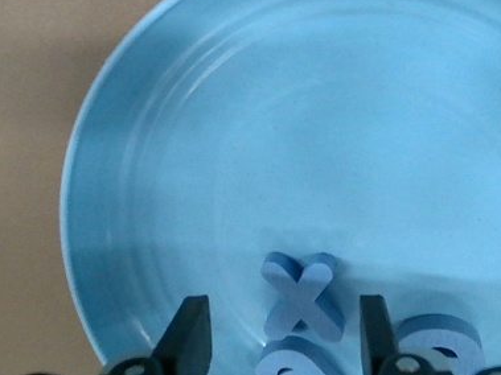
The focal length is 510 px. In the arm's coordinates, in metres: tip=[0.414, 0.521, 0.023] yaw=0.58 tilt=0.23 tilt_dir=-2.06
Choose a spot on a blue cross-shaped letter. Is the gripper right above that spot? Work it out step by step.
Blue cross-shaped letter: pixel (302, 285)
Spot straight below the gripper: (298, 286)
Offset right in the image ≈ 0.001 m
Offset up in the image ≈ -0.001 m
Image right, in the arm's axes = (cos(yaw), sin(yaw)) = (cos(0.58), sin(0.58)) = (0.836, 0.548)
Image up, in the arm's axes = (-sin(yaw), cos(yaw)) = (-0.548, 0.836)
Move = offset right × image right + offset up × image up = 0.001 × (0.836, 0.548) + (-0.001) × (-0.548, 0.836) = (0.001, 0.000) m
Goal = tip + move = (0.414, 0.521) + (0.001, 0.000) = (0.415, 0.521) m
Distance to move = √(0.001² + 0.000²) = 0.001 m
Lined up (within 0.02 m)? 0.001 < 0.02, so yes
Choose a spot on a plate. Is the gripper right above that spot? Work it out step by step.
Plate: pixel (398, 103)
Spot straight below the gripper: (298, 286)
Offset right in the image ≈ 0.033 m
Offset up in the image ≈ 0.065 m
Image right, in the arm's axes = (cos(yaw), sin(yaw)) = (cos(0.58), sin(0.58)) = (0.836, 0.548)
Image up, in the arm's axes = (-sin(yaw), cos(yaw)) = (-0.548, 0.836)
Move = offset right × image right + offset up × image up = 0.033 × (0.836, 0.548) + 0.065 × (-0.548, 0.836) = (-0.008, 0.072) m
Goal = tip + move = (0.414, 0.521) + (-0.008, 0.072) = (0.406, 0.593) m
Distance to move = √((-0.008)² + 0.072²) = 0.072 m
Lined up (within 0.02 m)? 0.072 ≥ 0.02, so no
